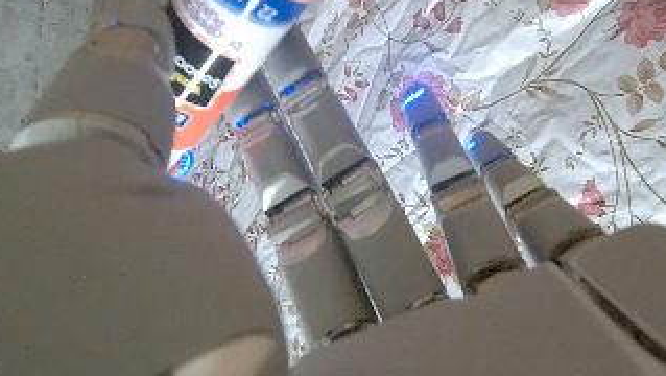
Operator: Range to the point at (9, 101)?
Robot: Its depth is about 82.0cm.
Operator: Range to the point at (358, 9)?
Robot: Its depth is about 65.3cm.
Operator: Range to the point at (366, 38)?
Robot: Its depth is about 64.6cm.
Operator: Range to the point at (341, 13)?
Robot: Its depth is about 67.2cm.
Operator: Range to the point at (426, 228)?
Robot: Its depth is about 58.9cm.
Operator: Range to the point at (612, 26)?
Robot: Its depth is about 44.4cm.
